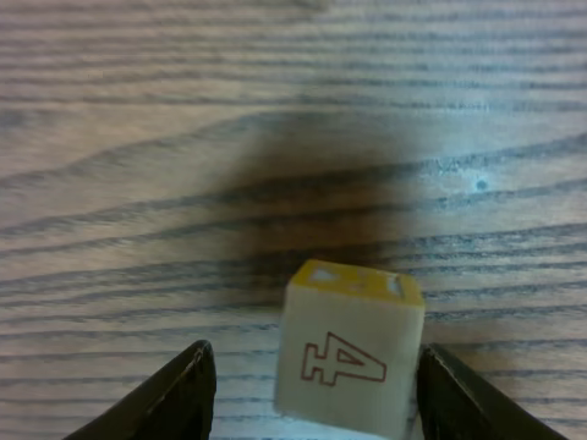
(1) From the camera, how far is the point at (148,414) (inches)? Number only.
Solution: 2.5
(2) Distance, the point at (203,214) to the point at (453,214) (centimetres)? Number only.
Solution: 7.2
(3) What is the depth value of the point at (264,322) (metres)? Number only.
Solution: 0.119
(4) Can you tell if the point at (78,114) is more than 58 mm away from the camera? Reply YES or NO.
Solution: YES
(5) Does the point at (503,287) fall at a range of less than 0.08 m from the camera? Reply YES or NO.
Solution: NO
